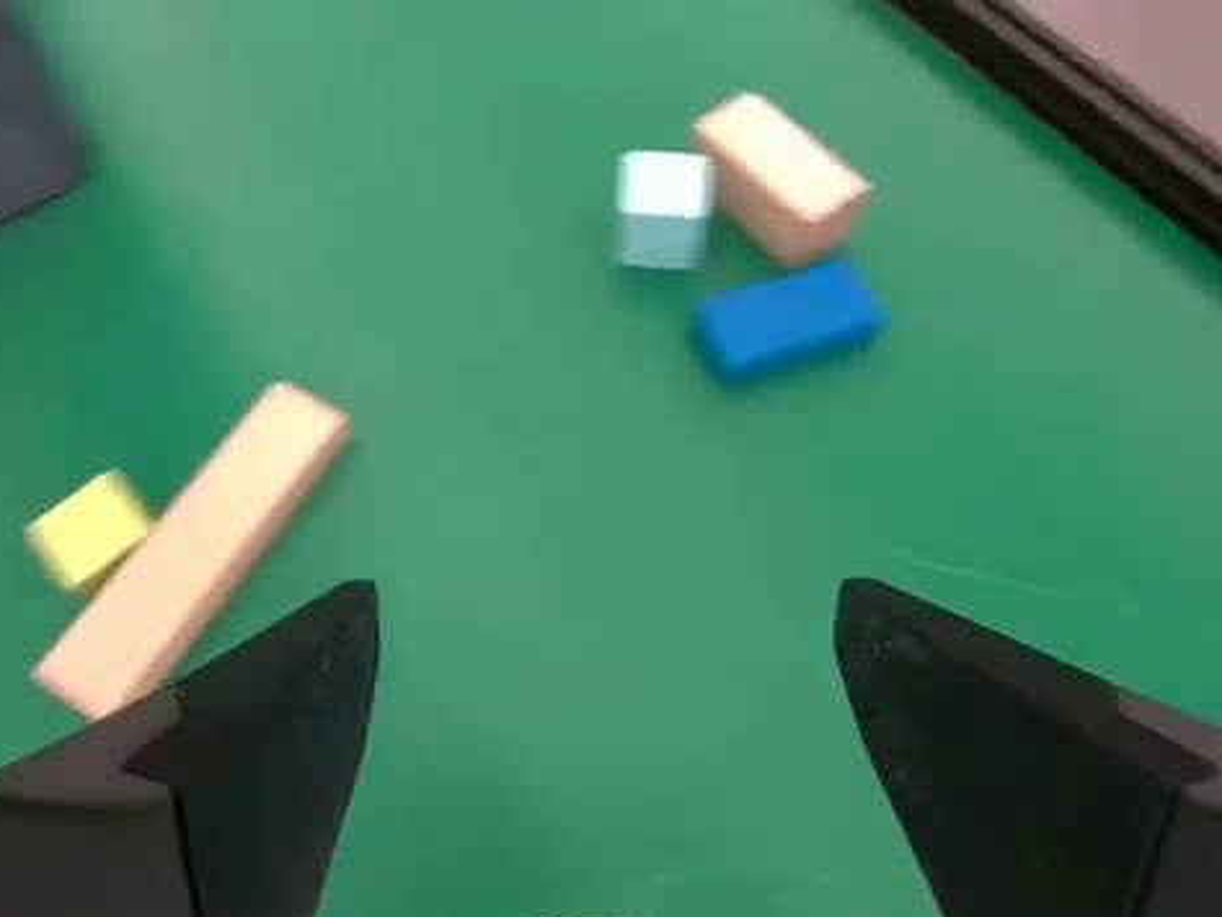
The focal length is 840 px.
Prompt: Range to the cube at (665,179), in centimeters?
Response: Looks like 30.0 centimeters.

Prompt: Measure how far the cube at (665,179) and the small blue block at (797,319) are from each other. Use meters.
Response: About 0.069 meters, straight-line.

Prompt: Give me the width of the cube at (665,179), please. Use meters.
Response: About 0.033 meters.

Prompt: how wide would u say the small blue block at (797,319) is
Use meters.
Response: Something like 0.030 meters.

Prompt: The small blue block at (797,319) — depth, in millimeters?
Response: Somewhere near 290 millimeters.

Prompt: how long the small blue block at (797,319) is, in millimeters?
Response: I'd put the small blue block at (797,319) at 62 millimeters.

